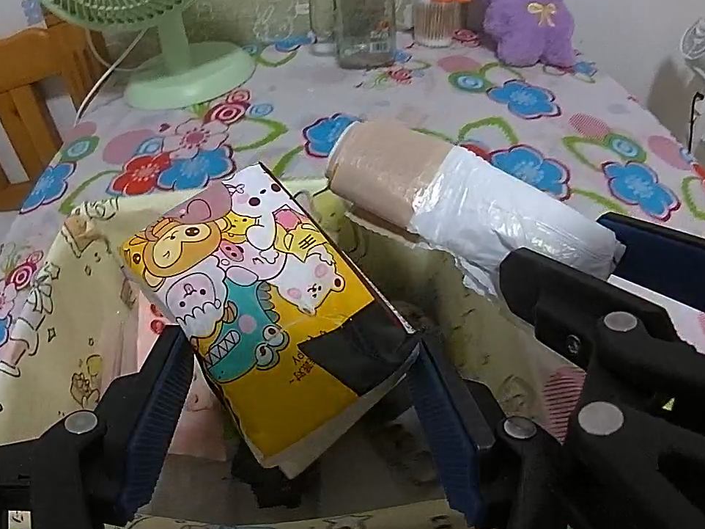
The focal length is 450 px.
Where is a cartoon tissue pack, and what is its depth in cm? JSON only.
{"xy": [297, 343], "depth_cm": 9.9}
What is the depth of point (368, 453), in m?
0.193
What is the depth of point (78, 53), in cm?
58.4
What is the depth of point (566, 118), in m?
0.409
